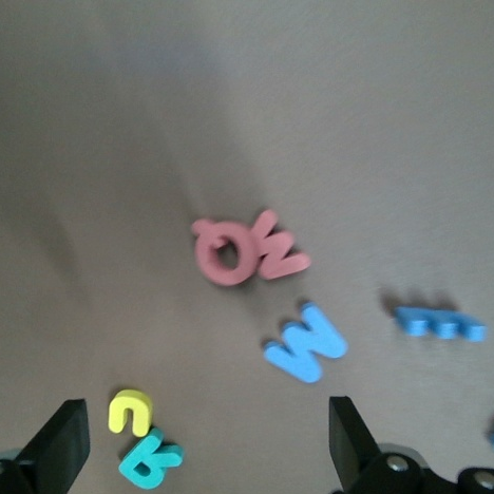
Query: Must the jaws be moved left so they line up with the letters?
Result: no
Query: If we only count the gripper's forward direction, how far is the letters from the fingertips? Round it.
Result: 5cm
